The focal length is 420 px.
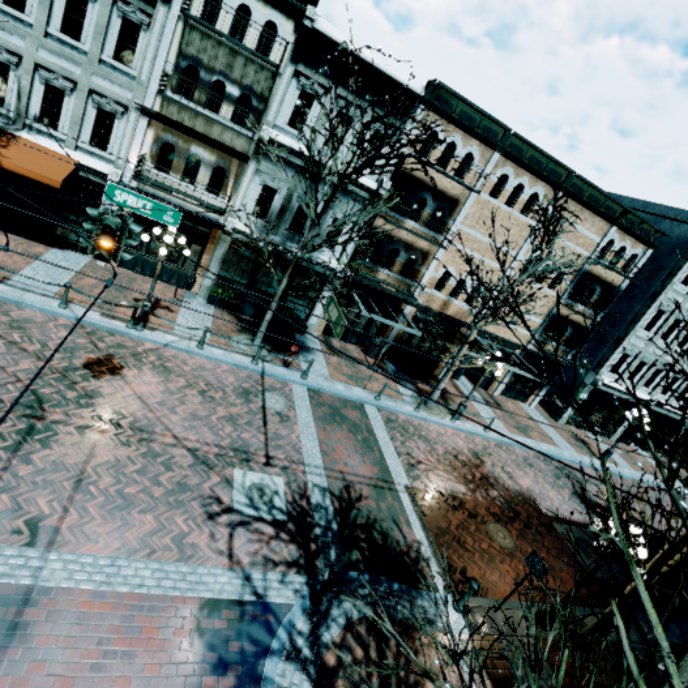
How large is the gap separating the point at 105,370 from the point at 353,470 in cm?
777

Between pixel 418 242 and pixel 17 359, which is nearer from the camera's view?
pixel 17 359

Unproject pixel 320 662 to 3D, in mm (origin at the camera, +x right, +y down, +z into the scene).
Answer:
(-426, 5797, 7936)

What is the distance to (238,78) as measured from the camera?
48.3 ft

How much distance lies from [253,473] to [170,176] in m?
11.7

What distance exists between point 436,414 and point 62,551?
1457cm

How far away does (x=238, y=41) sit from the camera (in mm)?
13105

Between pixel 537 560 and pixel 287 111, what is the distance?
640 inches

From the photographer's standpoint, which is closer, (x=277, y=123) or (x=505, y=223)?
(x=277, y=123)

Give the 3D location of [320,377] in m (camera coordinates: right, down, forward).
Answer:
(-0.93, 1.33, 16.84)

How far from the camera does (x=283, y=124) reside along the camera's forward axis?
15509 millimetres

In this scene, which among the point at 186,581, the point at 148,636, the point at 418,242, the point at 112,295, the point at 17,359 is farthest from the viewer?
the point at 418,242

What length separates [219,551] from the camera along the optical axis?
8.85 m

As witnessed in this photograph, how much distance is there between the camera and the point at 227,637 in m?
7.57

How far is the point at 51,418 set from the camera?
9.66 m

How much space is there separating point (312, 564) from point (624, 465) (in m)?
22.9

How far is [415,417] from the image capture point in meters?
17.9

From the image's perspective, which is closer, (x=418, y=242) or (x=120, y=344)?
(x=120, y=344)

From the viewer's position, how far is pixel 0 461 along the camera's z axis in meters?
8.31

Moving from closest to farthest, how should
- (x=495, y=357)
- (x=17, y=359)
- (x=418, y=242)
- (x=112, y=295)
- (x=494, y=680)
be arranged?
(x=495, y=357) < (x=494, y=680) < (x=17, y=359) < (x=112, y=295) < (x=418, y=242)

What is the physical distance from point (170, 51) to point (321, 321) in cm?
1202

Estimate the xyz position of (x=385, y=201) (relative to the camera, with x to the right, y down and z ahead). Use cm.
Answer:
(179, -608, 1749)

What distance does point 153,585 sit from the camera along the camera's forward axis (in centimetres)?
771
